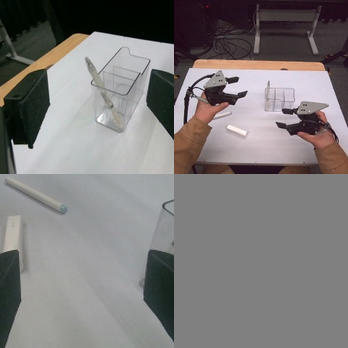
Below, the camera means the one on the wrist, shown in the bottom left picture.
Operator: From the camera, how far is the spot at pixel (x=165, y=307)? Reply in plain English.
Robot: Depth: 8.9 cm.
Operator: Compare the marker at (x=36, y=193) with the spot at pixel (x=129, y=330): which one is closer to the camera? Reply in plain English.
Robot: The spot at pixel (x=129, y=330), it seems.
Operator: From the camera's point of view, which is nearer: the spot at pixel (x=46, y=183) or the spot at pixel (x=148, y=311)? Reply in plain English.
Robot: That's the spot at pixel (x=148, y=311).
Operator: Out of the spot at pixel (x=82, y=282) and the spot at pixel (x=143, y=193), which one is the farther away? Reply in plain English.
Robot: My answer is the spot at pixel (x=143, y=193).
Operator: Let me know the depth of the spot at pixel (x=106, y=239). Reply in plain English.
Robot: About 30.9 cm.
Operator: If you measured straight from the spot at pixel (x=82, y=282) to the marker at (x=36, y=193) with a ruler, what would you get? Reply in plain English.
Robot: Estimated: 18.1 cm.
